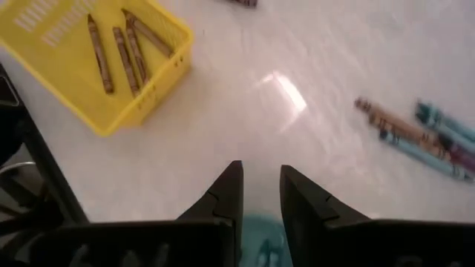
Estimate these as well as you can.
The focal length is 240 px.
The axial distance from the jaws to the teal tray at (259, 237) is 8.4 centimetres.
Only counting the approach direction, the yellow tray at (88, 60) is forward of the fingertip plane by 17.6 centimetres.
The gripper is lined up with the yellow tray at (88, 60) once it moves 17.6 centimetres to the left and 4.1 centimetres up.
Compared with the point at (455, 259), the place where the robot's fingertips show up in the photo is higher.
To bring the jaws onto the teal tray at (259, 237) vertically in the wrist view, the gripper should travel 11.6 centimetres down.
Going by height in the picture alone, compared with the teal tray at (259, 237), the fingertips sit higher.
